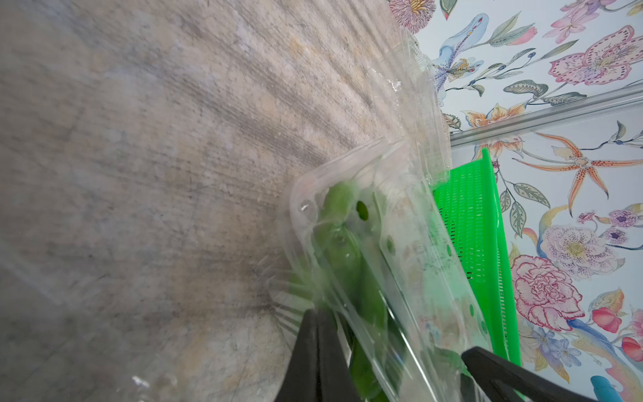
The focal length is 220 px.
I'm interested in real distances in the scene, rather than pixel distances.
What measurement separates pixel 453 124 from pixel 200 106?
0.77m

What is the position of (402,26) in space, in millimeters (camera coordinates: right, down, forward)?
(159, -302, 428)

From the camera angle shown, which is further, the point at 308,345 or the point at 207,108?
the point at 207,108

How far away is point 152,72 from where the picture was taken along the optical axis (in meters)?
0.11

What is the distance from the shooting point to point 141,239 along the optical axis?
9.6cm

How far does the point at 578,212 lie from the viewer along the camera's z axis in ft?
1.79

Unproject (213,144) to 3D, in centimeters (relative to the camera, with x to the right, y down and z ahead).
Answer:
(-5.9, -2.7, 12.5)

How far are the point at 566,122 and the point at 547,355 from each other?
549 mm

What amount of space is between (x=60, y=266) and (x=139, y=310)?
30 millimetres

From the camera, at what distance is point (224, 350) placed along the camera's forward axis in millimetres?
117

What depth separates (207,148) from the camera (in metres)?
0.12

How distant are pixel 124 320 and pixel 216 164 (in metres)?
0.07

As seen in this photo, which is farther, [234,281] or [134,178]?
[234,281]

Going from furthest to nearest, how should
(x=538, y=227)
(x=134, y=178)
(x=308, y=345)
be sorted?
(x=538, y=227) → (x=134, y=178) → (x=308, y=345)

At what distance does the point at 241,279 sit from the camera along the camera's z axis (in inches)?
5.05

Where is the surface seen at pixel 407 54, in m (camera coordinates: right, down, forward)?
(0.175, -0.260, 0.443)

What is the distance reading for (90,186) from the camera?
0.09 meters

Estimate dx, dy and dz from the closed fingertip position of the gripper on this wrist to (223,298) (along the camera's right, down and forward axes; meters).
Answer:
(-0.050, 0.000, 0.024)

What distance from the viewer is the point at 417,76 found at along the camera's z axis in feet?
1.57

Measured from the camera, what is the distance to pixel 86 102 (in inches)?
3.48

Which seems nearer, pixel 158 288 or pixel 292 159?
pixel 158 288

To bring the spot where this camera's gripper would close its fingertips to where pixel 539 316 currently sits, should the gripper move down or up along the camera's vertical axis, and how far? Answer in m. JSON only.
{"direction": "down", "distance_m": 0.223}

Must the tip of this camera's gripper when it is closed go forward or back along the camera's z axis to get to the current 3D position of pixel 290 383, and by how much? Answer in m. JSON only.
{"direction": "back", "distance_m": 0.035}

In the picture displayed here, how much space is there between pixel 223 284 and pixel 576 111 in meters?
0.88

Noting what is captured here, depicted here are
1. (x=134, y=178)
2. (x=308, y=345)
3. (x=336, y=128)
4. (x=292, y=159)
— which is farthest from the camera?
(x=336, y=128)

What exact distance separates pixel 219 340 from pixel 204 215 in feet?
0.20

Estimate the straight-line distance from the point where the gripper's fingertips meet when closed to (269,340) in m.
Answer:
0.06
